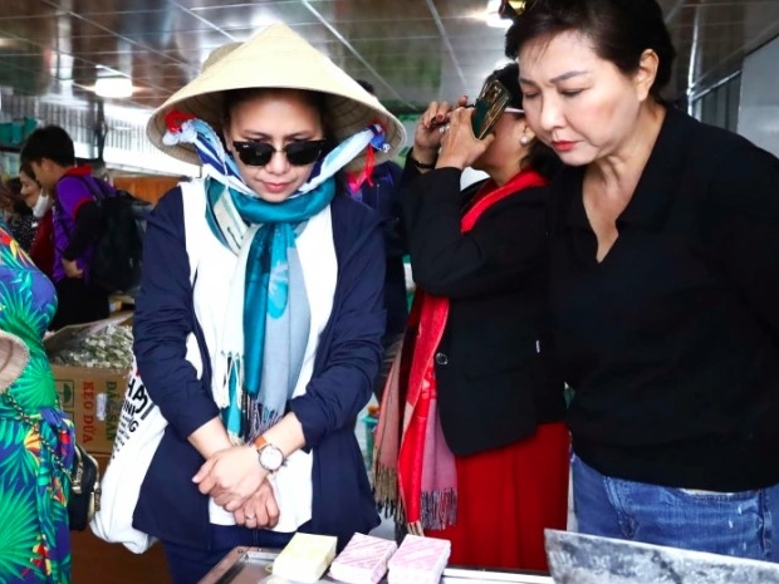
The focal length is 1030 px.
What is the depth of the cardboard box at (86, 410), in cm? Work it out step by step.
Opposite edges: (94, 368), (95, 455)
Physical size ≈ 29.1 cm
Size in the image = sqrt((95 - 94)^2 + (455 - 368)^2) = 87 px
Depth = focal length * physical size / size in the image = 1030 * 29.1 / 87 = 344.5 cm
